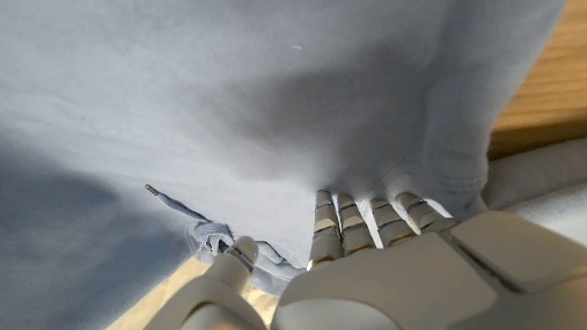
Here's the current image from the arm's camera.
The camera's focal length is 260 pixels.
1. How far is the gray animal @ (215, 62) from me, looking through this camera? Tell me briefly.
This photo doesn't show any gray animal.
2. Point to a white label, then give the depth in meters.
I can't spot any white label.
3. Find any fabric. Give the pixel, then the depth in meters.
(241, 72), 0.10 meters
